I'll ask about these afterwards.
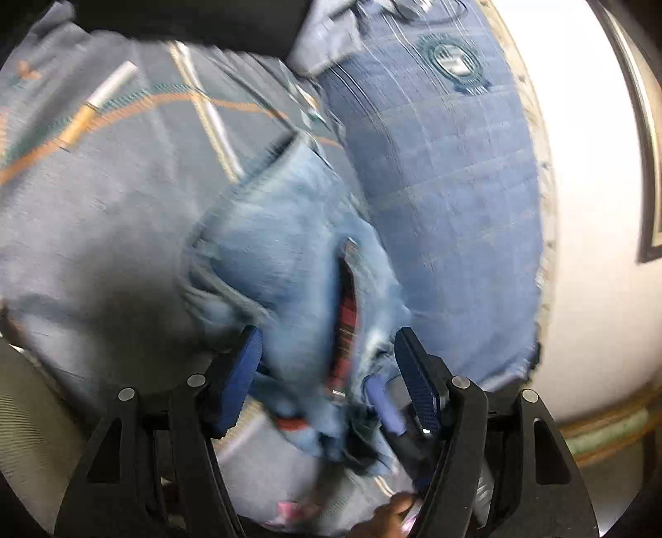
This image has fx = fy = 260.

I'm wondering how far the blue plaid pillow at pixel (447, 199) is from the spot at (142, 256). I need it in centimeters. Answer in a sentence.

The distance is about 51.6 centimeters.

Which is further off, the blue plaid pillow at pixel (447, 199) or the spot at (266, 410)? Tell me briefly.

The blue plaid pillow at pixel (447, 199), I'd say.

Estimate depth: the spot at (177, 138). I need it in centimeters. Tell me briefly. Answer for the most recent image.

Roughly 13.3 centimeters from the viewpoint.

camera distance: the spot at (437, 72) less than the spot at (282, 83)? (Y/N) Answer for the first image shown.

N

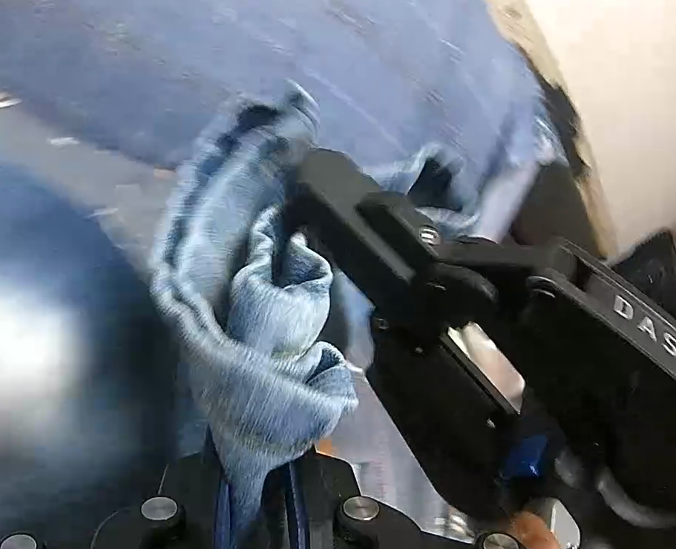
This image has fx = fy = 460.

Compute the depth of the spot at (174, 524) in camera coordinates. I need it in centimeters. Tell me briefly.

About 6.6 centimeters.

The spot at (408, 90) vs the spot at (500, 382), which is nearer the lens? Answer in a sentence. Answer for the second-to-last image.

The spot at (408, 90) is the nearer one.

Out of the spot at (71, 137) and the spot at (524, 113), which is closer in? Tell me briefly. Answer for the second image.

The spot at (71, 137), it seems.

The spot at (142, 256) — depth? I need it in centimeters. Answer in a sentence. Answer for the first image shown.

It's roughly 10.8 centimeters from the lens.

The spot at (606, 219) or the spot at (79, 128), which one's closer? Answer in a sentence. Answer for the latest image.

It's the spot at (79, 128).

